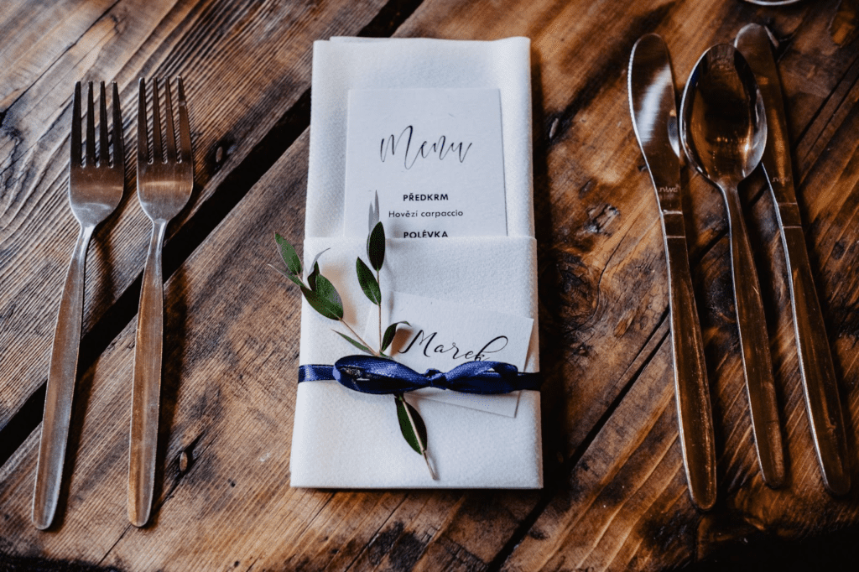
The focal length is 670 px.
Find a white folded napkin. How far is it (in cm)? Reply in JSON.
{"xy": [415, 268], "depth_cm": 29.3}
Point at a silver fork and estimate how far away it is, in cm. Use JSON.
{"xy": [158, 208], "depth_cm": 31.8}
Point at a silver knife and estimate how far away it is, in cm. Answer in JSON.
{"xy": [679, 278], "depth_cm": 30.2}
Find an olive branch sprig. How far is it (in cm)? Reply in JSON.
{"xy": [333, 310], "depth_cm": 28.2}
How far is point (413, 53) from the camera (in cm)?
33.1
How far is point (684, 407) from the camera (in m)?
0.28
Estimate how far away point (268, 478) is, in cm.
28.6
